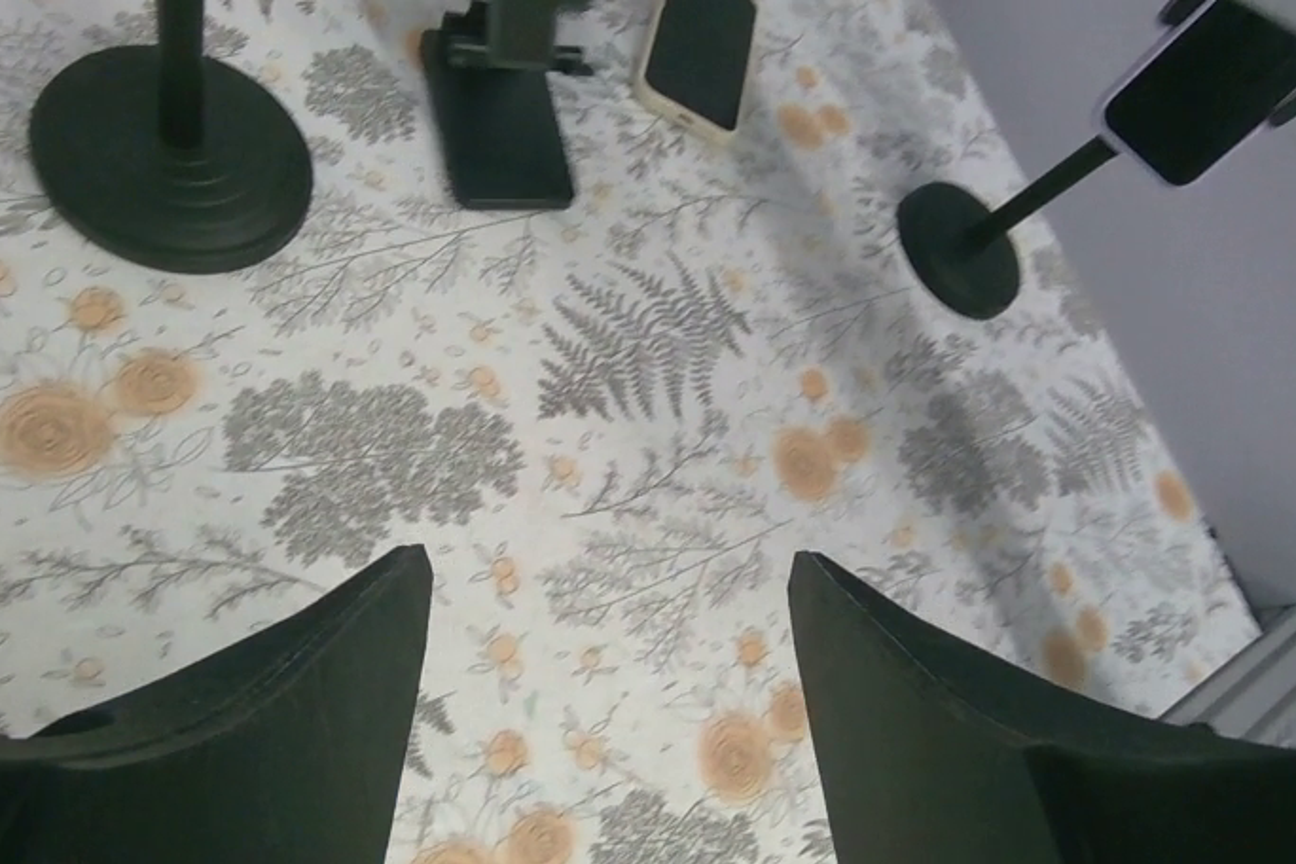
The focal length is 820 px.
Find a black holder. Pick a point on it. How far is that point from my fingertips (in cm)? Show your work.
Where the fingertips would meet: at (613, 566), depth ≈ 14.9 cm
Black holder: at (167, 143), depth ≈ 34.7 cm
Ahead = object depth - fingertip depth = 34.7 - 14.9 = 19.8 cm
Right of the fingertips ≈ -19.5 cm
Down from the fingertips ≈ -15.6 cm
Total distance = √(ahead² + right² + down²) = √(19.8² + (-19.5)² + (-15.6)²) = 31.9 cm
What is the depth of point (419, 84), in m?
0.446
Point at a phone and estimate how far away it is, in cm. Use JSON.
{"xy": [696, 61], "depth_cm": 53.8}
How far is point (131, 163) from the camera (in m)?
0.341
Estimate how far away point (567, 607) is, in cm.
38.2
